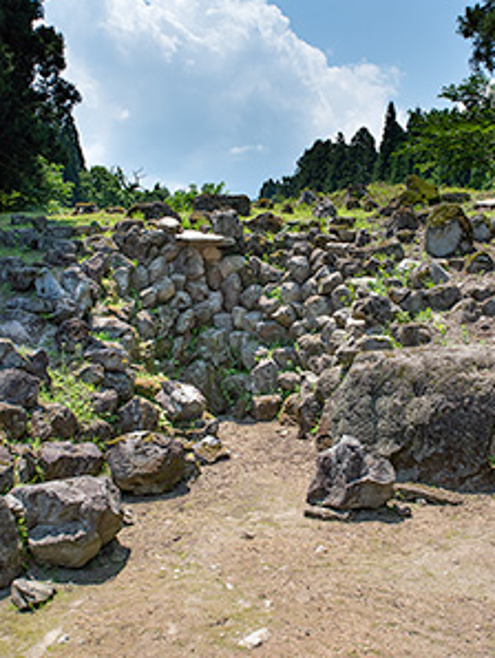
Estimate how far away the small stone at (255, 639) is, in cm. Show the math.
Edge pixels: (239, 645), (268, 631)
Physical size ≈ 18.9 cm
Size in the image = √((268 − 239)² + (645 − 631)²) = 32 px
Focal length ≈ 580 px
Depth = focal length × physical size / size in the image = 580 × 18.9 / 32 = 342.6 cm
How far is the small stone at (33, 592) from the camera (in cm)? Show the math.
Edge pixels: (9, 593), (56, 593)
Physical size ≈ 31.5 cm
Size in the image = 56 − 9 = 47 px
Depth = focal length × physical size / size in the image = 580 × 31.5 / 47 = 388.7 cm
